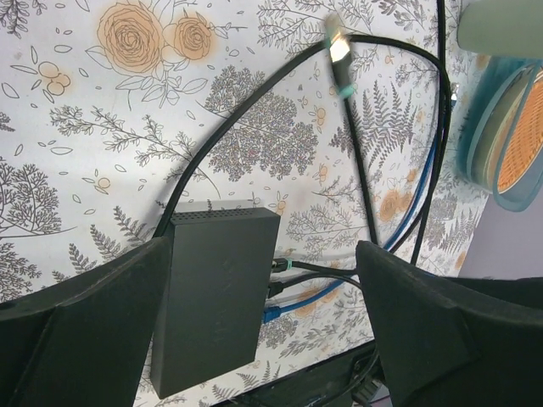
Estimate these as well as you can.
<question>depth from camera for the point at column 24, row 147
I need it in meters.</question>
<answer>approximately 0.188 meters</answer>
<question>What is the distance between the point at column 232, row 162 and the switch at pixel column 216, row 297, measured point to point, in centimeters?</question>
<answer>approximately 11.3 centimeters</answer>
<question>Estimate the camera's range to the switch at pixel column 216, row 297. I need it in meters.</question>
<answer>approximately 0.279 meters</answer>
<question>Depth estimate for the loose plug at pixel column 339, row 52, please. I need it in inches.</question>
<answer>approximately 12.2 inches</answer>
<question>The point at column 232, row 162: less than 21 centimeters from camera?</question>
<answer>nope</answer>
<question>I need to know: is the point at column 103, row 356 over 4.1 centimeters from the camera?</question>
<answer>yep</answer>
